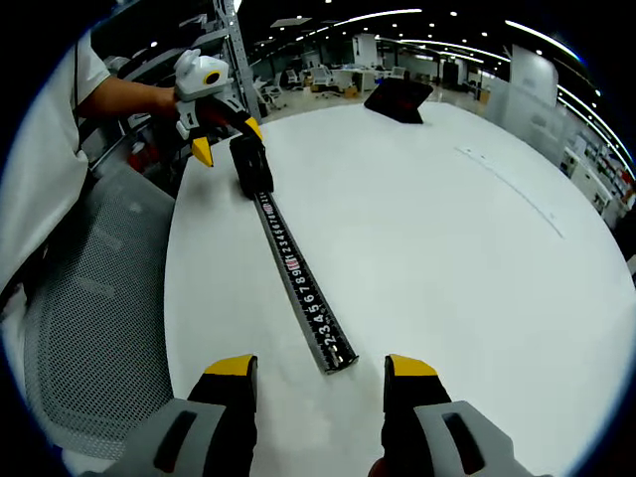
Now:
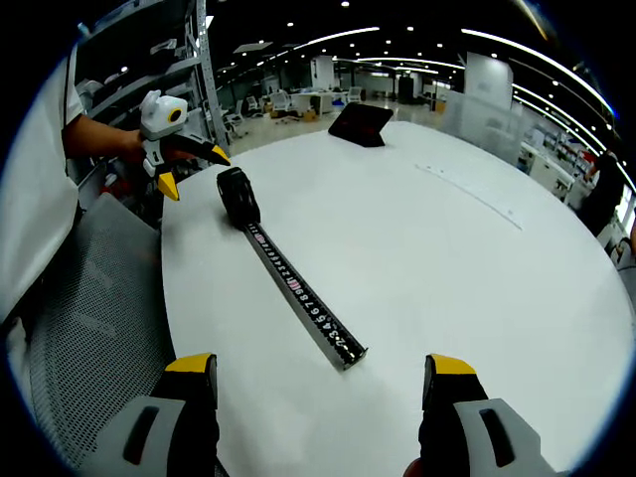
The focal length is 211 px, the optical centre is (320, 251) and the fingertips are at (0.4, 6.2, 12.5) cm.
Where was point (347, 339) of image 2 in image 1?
[338, 338]
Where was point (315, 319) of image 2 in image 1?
[307, 308]
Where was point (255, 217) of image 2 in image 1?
[268, 185]
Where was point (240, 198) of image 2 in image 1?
[250, 164]
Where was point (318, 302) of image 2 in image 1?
[315, 288]
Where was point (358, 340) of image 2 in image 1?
[350, 342]
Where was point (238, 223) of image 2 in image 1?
[248, 191]
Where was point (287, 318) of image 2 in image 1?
[279, 300]
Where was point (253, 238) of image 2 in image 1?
[261, 208]
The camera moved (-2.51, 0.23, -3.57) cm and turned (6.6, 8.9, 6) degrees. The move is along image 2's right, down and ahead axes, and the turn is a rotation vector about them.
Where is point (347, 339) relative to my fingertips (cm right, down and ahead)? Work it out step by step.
In image 1: (338, 338)
Lens distortion: small
Corrected for the turn = (338, 338) rotated by (-6.6, -8.9, -6) degrees = (316, 367)
Shift in x = 316 - 347 = -31 px
Pixels from centre = 316 - 320 = -4 px
Depth = (focal length · move right - pixels from centre · move ahead) / shift = (211 · (-2.51) - (-4) · (-3.57)) / (-31) = (-529.61 - 14.28) / (-31) = -543.89 / (-31) = 17.5 cm
Right of the camera ≈ 2.3 cm
Down from the camera ≈ 7.8 cm
From the fingertips = (right, down, depth) - fingertips = (2.3, 7.8, 17.5) - (0.4, 6.2, 12.5) = (1.9, 1.6, 5.0) cm
Between the fingers? no
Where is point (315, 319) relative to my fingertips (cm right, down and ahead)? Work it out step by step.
In image 1: (307, 308)
Lens distortion: small
Corrected for the turn = (307, 308) rotated by (-6.6, -8.9, -6) degrees = (280, 339)
Shift in x = 280 - 315 = -35 px
Pixels from centre = 280 - 320 = -40 px
Depth = (focal length · move right - pixels from centre · move ahead) / shift = (211 · (-2.51) - (-40) · (-3.57)) / (-35) = (-529.61 - 142.8) / (-35) = -672.41 / (-35) = 19.2 cm
Right of the camera ≈ -0.5 cm
Down from the camera ≈ 6.4 cm
From the fingertips = (right, down, depth) - fingertips = (-0.5, 6.4, 19.2) - (0.4, 6.2, 12.5) = (-0.9, 0.2, 6.7) cm
Between the fingers? no
